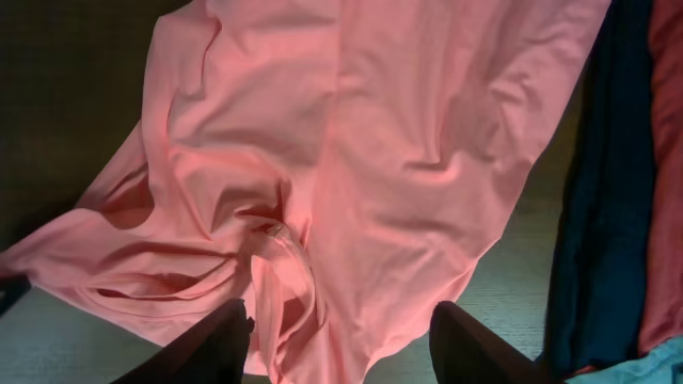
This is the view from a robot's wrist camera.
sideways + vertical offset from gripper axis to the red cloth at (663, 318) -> right: 27.0 cm, then down: 14.5 cm
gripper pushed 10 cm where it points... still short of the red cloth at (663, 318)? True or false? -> true
